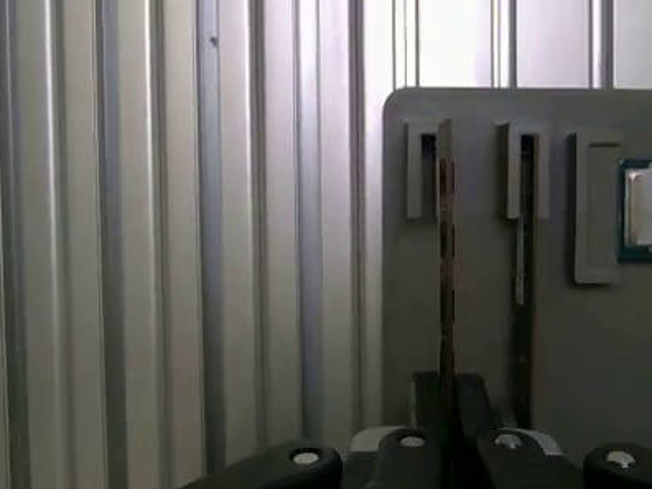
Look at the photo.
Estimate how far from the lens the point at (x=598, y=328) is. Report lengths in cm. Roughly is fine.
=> 25 cm
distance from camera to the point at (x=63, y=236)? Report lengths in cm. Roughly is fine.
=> 27 cm
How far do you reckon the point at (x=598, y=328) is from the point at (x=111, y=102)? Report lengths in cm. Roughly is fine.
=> 21 cm
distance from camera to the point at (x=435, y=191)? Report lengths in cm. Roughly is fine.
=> 24 cm
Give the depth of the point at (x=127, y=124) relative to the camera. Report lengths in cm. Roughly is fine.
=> 26 cm
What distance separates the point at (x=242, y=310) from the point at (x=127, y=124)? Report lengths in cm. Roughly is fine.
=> 9 cm
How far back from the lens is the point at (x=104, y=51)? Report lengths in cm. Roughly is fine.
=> 26 cm
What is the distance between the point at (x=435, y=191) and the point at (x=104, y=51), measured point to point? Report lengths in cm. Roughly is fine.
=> 14 cm
